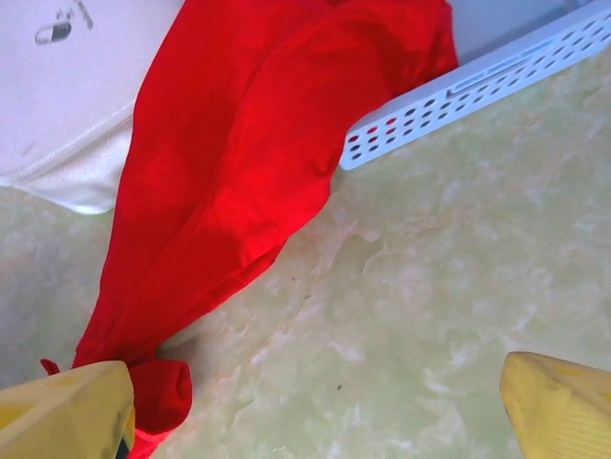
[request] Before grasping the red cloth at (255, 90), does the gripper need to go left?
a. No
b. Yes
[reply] b.
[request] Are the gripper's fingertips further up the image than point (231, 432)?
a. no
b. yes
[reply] b.
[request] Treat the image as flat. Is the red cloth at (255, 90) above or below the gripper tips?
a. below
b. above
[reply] b.
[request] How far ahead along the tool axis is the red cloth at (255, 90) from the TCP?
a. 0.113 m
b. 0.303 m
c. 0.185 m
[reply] c.
